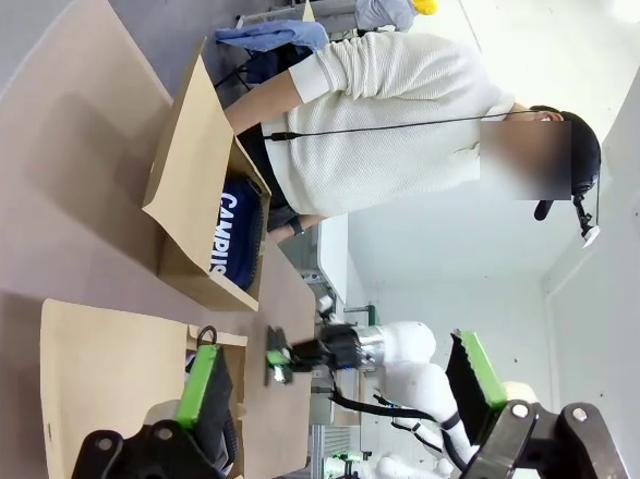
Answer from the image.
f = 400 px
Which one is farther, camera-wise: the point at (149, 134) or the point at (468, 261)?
The point at (468, 261)
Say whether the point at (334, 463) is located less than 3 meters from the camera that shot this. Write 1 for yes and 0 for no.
1
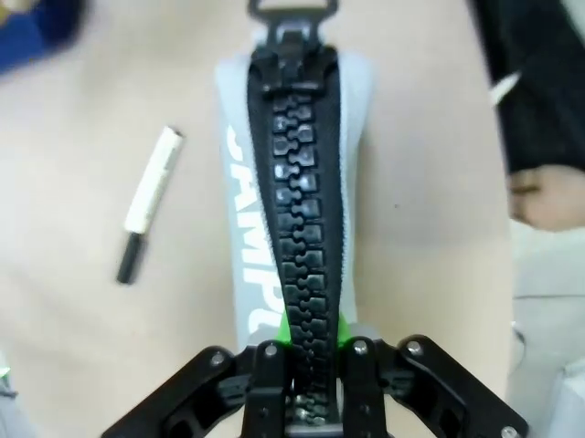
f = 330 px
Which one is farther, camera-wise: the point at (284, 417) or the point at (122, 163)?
The point at (122, 163)
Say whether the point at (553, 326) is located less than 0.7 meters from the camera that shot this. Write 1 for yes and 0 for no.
0
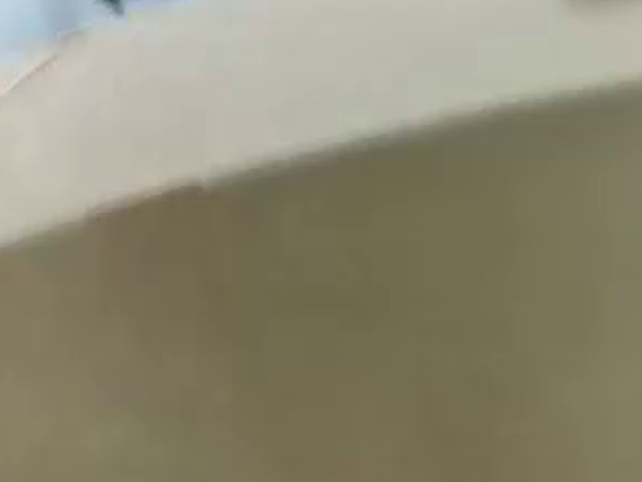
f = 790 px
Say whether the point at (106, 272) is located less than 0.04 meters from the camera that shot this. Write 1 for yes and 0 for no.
0
